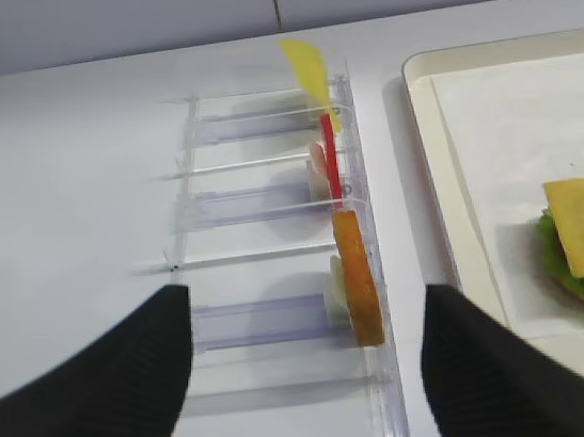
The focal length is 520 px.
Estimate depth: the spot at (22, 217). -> Approximately 530 mm.
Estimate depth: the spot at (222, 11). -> Approximately 627 mm.
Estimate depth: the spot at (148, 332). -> Approximately 94 mm.
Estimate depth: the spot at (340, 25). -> Approximately 632 mm.
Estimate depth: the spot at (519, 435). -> Approximately 73 mm.
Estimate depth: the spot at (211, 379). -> Approximately 400 mm.
